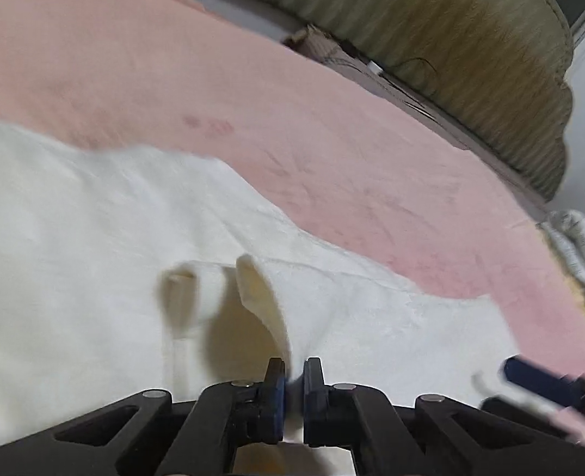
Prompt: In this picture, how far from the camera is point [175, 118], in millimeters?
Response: Measured from the camera, point [175, 118] is 319 millimeters away.

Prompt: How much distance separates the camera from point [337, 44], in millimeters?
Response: Point [337, 44] lies at roughly 1274 millimeters from the camera.

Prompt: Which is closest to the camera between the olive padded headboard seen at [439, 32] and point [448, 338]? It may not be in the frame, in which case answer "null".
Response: Comparing the olive padded headboard seen at [439, 32] with point [448, 338], the nearer to the camera is point [448, 338].

